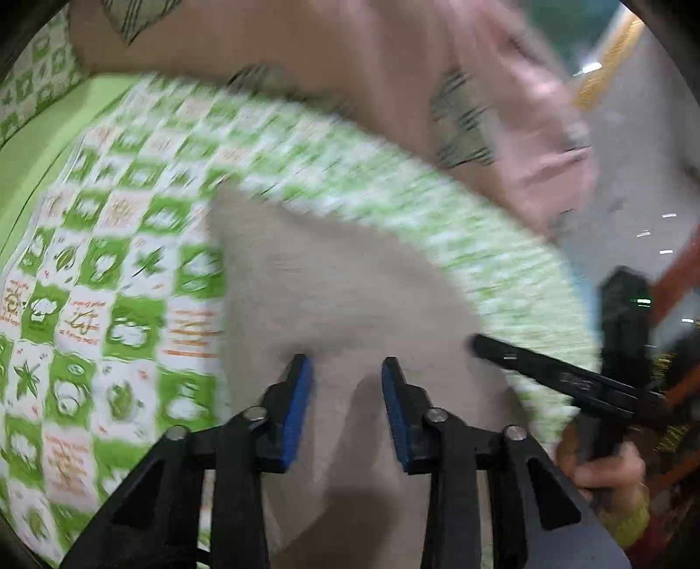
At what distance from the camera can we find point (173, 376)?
0.422 ft

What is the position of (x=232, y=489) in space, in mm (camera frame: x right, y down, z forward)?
(-27, 46, 48)

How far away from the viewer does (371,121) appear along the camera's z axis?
36.5 centimetres

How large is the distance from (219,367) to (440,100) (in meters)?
0.477

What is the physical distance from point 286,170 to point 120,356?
0.769ft

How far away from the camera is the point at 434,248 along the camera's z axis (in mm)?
338

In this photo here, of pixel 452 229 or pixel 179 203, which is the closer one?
pixel 179 203

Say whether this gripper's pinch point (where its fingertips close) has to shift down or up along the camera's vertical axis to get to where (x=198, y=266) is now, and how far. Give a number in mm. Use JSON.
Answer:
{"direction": "up", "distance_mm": 55}

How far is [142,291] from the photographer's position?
14.2 cm

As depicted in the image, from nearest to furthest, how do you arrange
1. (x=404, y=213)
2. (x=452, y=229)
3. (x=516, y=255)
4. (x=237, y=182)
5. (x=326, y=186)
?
1. (x=237, y=182)
2. (x=326, y=186)
3. (x=404, y=213)
4. (x=452, y=229)
5. (x=516, y=255)

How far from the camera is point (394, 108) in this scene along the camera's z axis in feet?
1.146

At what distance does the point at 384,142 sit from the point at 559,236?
70.2 centimetres

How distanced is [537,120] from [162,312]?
0.744 m

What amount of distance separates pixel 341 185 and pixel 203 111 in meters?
0.208

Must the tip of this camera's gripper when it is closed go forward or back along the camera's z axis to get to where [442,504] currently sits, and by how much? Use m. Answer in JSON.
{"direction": "back", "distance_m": 0.086}

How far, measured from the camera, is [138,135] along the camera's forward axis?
0.184m

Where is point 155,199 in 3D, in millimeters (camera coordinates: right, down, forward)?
(-157, -79, 174)

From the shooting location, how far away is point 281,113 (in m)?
0.306

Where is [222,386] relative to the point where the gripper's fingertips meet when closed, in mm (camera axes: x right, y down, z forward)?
(-72, 19, 11)

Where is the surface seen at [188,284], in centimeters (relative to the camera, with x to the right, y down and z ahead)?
(-10.6, -0.7, 16.2)

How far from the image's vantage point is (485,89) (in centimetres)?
33.2

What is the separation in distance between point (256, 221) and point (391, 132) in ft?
1.100

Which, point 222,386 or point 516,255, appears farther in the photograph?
point 516,255

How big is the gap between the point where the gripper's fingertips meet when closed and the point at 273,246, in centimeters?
8.2

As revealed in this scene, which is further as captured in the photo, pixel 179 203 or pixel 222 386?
pixel 179 203

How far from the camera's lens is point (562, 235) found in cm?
66.9

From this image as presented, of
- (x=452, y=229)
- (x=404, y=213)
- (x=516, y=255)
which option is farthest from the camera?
(x=516, y=255)
